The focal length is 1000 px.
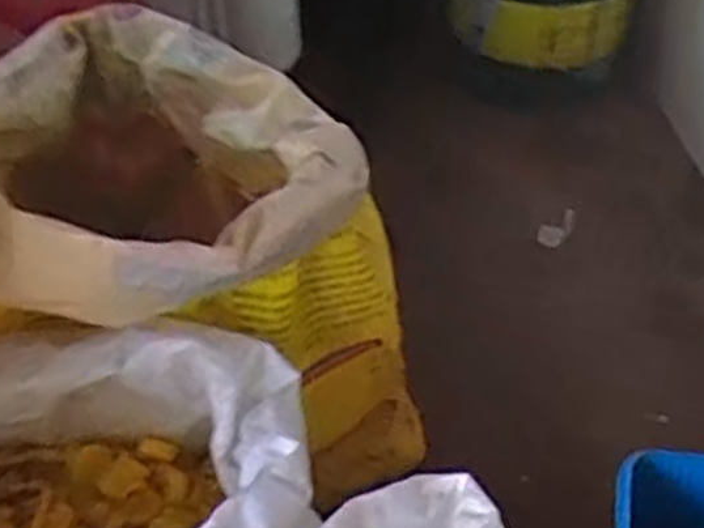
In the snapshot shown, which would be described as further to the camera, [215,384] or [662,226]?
[662,226]

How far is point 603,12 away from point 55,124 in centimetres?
71.3

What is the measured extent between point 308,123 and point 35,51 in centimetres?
23.0

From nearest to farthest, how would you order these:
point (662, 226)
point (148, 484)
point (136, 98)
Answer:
point (148, 484)
point (136, 98)
point (662, 226)

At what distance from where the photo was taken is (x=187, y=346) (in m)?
0.709

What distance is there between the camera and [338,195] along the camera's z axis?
0.713 metres

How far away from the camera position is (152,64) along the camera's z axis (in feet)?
2.764

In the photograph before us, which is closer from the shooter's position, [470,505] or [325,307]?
[470,505]

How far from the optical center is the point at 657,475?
0.665 metres

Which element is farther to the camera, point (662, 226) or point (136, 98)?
point (662, 226)

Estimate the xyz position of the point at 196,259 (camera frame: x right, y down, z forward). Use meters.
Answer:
(-0.103, -0.003, 0.660)

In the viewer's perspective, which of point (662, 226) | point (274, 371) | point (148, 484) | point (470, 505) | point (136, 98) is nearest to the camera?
point (470, 505)

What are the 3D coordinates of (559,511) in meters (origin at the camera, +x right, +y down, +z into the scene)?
(0.384, 0.459, 1.848)

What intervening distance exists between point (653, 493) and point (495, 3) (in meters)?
0.844

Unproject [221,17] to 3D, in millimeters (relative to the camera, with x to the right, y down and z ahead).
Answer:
(-164, -310, 1253)

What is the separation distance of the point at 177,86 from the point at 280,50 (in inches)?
21.59

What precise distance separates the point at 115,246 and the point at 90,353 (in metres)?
0.122

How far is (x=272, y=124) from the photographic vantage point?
31.14 inches

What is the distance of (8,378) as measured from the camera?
737 mm

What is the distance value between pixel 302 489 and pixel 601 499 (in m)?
1.252

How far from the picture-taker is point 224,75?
0.813 meters

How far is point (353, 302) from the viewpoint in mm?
816

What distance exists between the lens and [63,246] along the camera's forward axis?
0.651 metres
